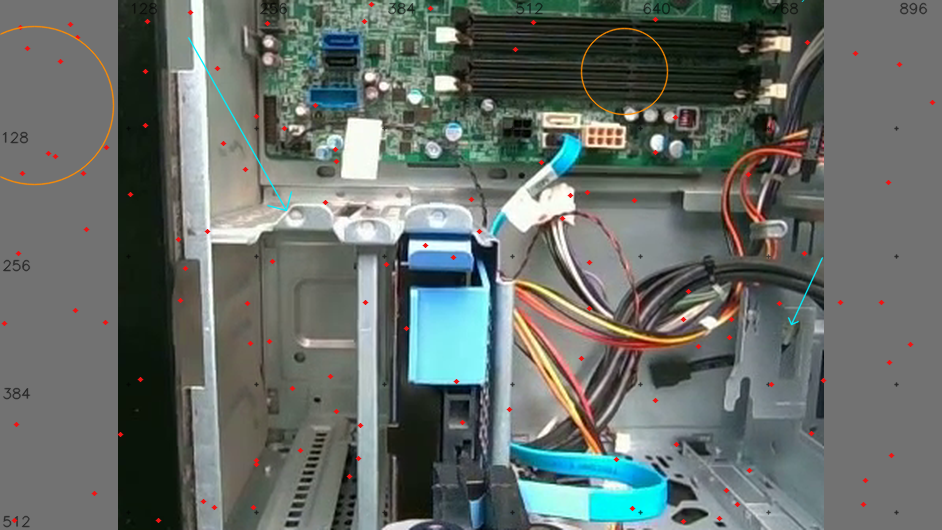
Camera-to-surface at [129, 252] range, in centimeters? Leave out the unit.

13.7

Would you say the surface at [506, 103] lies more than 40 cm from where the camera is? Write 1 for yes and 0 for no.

0

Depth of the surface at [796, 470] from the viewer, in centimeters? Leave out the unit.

29.2

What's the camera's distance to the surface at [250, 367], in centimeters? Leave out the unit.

27.8

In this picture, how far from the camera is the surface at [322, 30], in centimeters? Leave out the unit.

27.8

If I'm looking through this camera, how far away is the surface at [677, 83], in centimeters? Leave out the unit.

29.4

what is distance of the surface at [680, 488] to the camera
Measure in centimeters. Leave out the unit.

30.4

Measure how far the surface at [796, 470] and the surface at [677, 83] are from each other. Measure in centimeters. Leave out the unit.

18.4

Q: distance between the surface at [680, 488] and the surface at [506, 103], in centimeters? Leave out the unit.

19.9

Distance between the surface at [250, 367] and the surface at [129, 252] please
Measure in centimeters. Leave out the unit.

15.1

